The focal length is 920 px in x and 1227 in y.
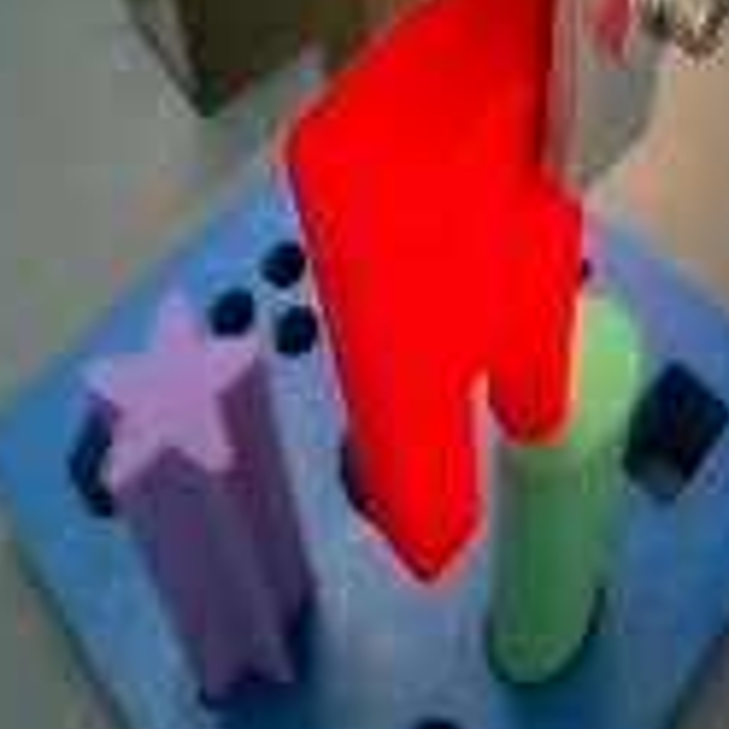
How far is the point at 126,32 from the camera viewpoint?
526 mm

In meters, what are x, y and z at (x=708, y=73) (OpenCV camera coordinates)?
(0.186, -0.118, 0.474)

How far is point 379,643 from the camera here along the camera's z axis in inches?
11.93

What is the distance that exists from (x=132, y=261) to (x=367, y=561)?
0.194 meters

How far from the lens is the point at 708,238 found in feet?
1.393

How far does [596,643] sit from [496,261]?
0.555 ft

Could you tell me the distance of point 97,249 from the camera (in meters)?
0.456

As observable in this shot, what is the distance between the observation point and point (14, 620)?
0.375 meters

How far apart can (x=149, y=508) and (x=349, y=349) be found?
0.326 feet

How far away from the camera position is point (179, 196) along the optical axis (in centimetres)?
46.6

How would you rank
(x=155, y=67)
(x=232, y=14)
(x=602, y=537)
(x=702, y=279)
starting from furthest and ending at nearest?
(x=155, y=67) > (x=232, y=14) > (x=702, y=279) > (x=602, y=537)

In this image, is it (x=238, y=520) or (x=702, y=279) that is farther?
(x=702, y=279)

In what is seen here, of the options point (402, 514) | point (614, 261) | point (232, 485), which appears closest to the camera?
point (402, 514)

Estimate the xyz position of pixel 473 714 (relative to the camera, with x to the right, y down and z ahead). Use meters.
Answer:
(0.034, 0.081, 0.289)

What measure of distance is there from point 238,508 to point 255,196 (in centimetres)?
18.1

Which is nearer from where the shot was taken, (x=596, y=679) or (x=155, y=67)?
(x=596, y=679)

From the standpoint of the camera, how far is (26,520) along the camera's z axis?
1.101 ft

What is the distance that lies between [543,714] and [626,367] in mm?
104

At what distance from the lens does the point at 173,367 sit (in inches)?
9.18

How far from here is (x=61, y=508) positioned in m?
0.336

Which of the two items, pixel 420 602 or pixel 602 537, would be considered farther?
pixel 420 602

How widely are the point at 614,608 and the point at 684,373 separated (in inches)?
3.13

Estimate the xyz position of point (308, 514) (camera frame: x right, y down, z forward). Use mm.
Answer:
(-18, 38, 326)
